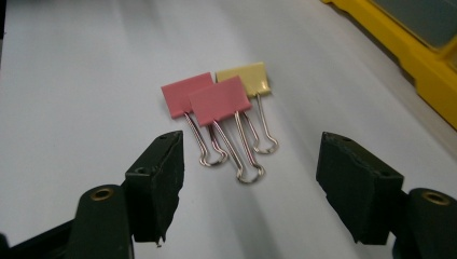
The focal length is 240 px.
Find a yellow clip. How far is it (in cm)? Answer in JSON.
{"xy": [249, 78], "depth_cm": 19.5}
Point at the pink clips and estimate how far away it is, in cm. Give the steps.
Location: (207, 97)
Opposite edges: (213, 87), (253, 183)
Size in pixels = √((253 − 213)² + (183 − 87)²) = 104 px
Physical size ≈ 7.7 cm
Depth = focal length × physical size ÷ size in pixels = 240 × 7.7 ÷ 104 = 17.8 cm
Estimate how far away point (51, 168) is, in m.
0.178
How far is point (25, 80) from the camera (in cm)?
22.4
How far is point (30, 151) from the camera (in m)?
0.185
